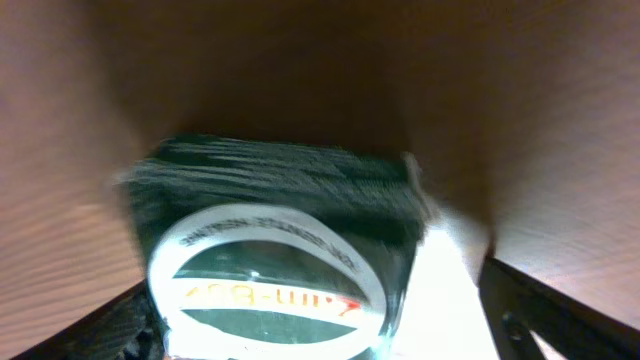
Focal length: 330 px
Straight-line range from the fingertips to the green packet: 36 mm.
